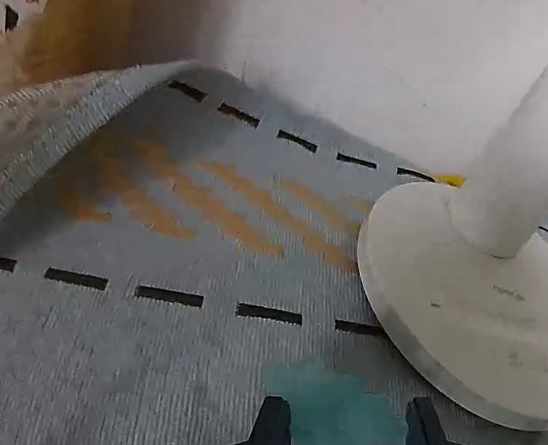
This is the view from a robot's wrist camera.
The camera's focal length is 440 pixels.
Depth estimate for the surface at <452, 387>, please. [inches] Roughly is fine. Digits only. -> 6
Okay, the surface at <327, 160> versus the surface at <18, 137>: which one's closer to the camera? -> surface at <18, 137>
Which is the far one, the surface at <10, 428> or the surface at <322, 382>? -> surface at <322, 382>
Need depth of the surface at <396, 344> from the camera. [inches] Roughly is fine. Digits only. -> 6
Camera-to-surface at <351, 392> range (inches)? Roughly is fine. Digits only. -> 6
